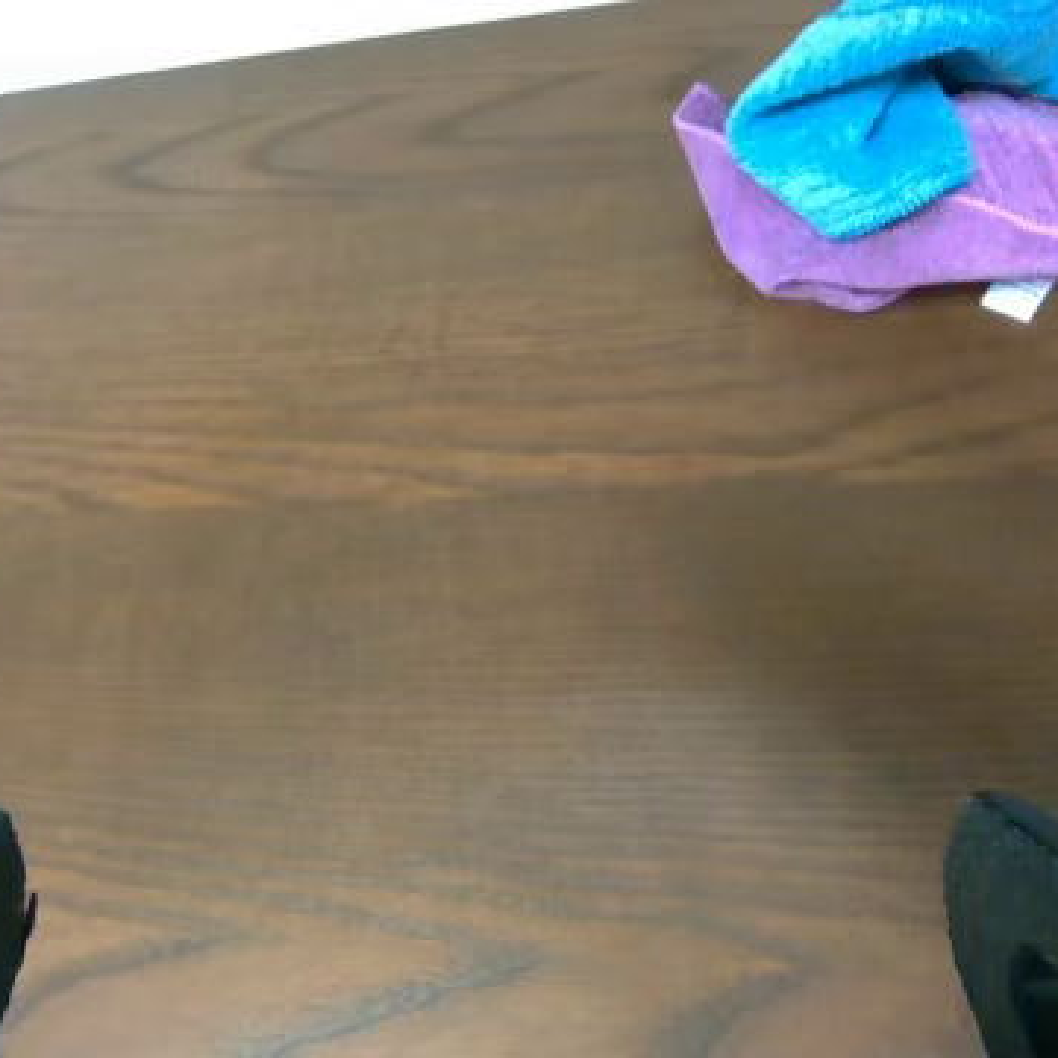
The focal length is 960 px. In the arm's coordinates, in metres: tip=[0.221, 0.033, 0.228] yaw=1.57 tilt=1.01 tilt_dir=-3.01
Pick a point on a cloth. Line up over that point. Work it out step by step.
Cloth: pixel (847, 136)
Where the gripper would land: (625, 1051)
Gap right in the image ≈ 0.119 m
Gap up in the image ≈ 0.310 m
Image right, in the arm's axes = (cos(yaw), sin(yaw)) = (cos(1.57), sin(1.57)) = (0.001, 1.000)
Image up, in the arm's axes = (-sin(yaw), cos(yaw)) = (-1.000, 0.001)
Move = gap right × image right + gap up × image up = 0.119 × (0.001, 1.000) + 0.310 × (-1.000, 0.001) = (-0.310, 0.119) m
Target = tip + move = (0.221, 0.033) + (-0.310, 0.119) = (-0.089, 0.152) m
Length of the move = √((-0.310)² + 0.119²) = 0.332 m
Lined up to begin with (within 0.02 m)? 0.332 ≥ 0.02, so no
